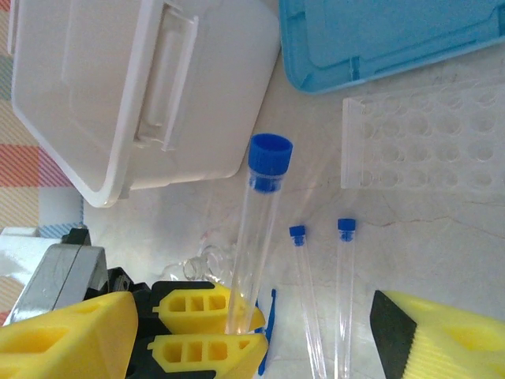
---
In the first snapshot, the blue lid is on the right.
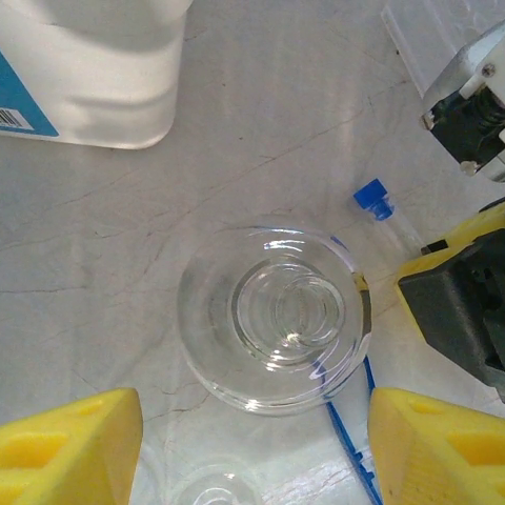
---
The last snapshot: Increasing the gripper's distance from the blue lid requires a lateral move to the left.
